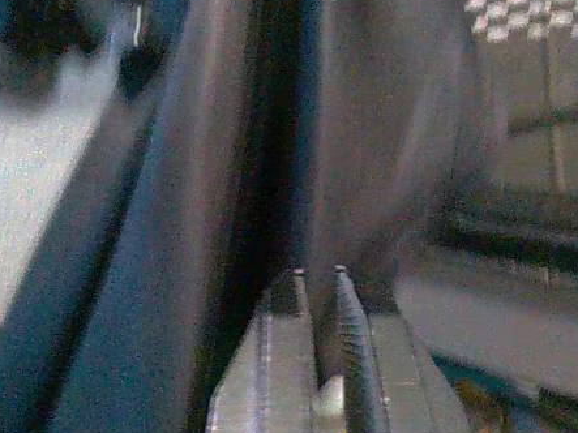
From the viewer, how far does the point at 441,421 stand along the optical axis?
0.07 metres

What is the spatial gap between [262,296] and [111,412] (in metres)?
0.03

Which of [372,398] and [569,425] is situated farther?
[569,425]

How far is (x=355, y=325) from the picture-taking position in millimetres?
83

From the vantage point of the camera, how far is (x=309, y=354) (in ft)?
0.25

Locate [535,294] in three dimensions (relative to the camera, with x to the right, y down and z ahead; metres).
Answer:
(0.140, 0.044, 0.305)

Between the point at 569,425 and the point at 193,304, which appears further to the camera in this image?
the point at 569,425

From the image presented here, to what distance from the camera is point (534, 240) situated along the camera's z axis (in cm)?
30.6

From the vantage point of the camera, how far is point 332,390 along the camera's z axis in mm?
81

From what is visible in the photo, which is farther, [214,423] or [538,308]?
[538,308]

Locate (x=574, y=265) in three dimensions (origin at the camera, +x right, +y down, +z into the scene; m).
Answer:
(0.156, 0.027, 0.293)

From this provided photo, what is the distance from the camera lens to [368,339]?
0.08 meters

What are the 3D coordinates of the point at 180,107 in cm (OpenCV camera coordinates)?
(-2.0, -2.0, 9.7)

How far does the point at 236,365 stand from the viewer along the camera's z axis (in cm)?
7.5

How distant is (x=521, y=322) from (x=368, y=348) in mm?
272

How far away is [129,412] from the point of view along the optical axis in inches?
3.14

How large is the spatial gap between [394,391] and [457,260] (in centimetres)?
27.9

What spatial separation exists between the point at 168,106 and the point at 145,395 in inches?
2.01

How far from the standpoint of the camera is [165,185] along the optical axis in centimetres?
9.3

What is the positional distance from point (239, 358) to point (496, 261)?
0.28 m
